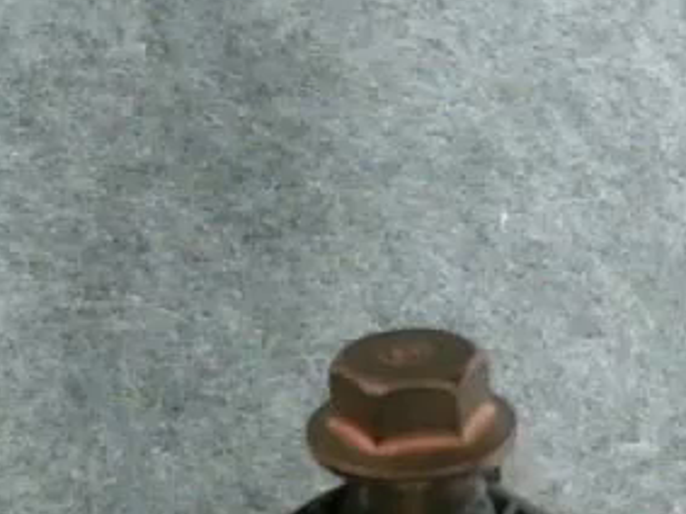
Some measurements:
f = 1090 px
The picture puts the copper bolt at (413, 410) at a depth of 11 centimetres.
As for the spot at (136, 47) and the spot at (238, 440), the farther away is the spot at (136, 47).
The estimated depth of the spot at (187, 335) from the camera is 31 centimetres.
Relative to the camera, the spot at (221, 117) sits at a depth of 34 centimetres.
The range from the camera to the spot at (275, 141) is 34 centimetres.
